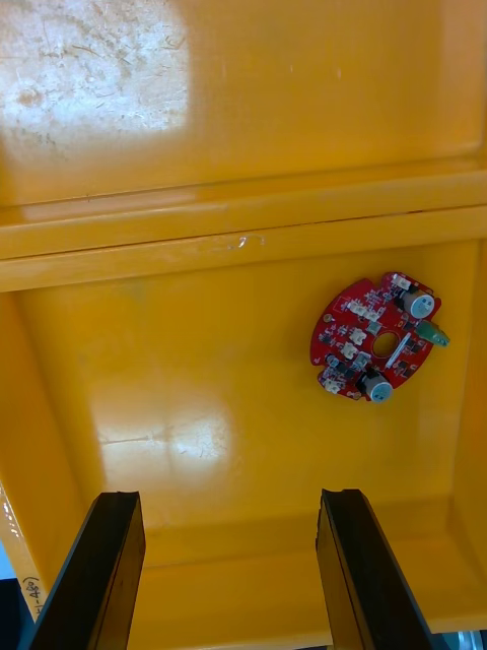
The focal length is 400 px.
Tell me if the spot at [317, 420] is farther away than the spot at [325, 60]. Answer yes or no.
Yes.
Does the gap between the lens and the spot at [458, 119] exceed 30 cm? Answer yes or no.
No.
I want to know how far the spot at [317, 420] is from the spot at [325, 60].
23.2 cm.
